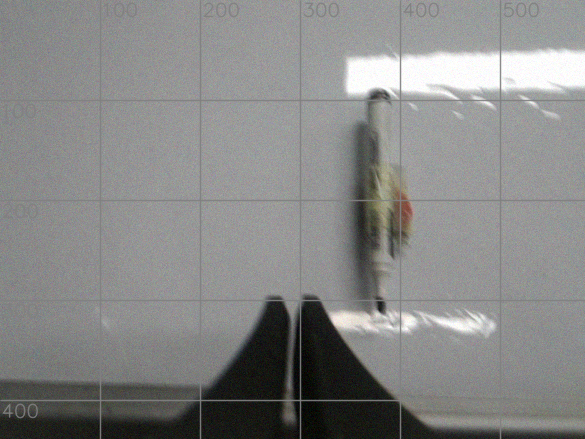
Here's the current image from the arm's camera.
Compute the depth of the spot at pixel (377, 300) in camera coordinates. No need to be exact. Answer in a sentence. From the viewpoint of this photo, the spot at pixel (377, 300) is 10 inches away.
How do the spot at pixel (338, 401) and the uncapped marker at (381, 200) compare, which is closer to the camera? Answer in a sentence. Of the spot at pixel (338, 401) and the uncapped marker at (381, 200), nearest the camera position is the spot at pixel (338, 401).
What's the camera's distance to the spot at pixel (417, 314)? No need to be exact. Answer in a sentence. The camera is separated from the spot at pixel (417, 314) by 11 inches.
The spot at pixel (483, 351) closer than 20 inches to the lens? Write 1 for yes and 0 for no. 1
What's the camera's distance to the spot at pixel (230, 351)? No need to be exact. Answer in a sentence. The z-distance from the camera to the spot at pixel (230, 351) is 10 inches.
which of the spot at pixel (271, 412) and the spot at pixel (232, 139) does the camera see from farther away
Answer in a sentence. Of the spot at pixel (271, 412) and the spot at pixel (232, 139), the camera is farther from the spot at pixel (232, 139).
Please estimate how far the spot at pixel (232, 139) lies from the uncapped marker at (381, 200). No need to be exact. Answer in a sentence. A straight line from the spot at pixel (232, 139) to the uncapped marker at (381, 200) would be 4 inches long.
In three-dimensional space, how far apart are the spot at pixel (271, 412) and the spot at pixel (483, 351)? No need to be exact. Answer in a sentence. The distance separating the spot at pixel (271, 412) and the spot at pixel (483, 351) is roughly 9 inches.
